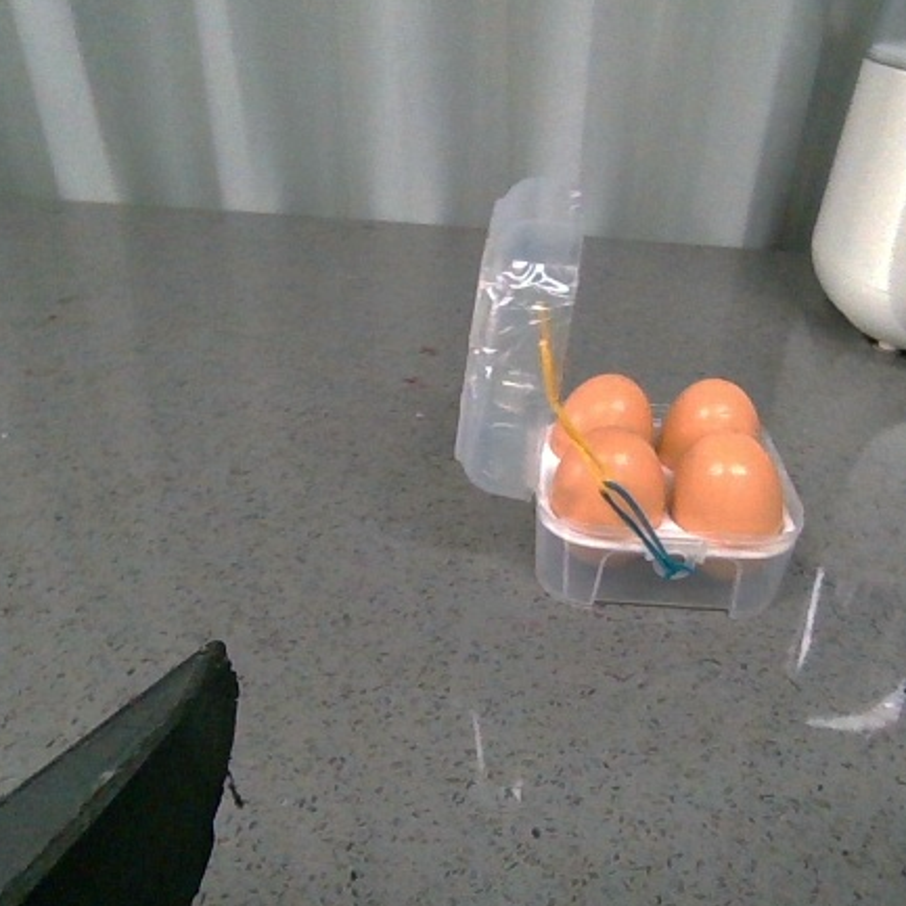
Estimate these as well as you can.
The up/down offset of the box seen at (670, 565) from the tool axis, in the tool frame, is 10.1 centimetres down.
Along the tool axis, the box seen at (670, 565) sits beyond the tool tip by 16.9 centimetres.
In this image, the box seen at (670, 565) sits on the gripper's right.
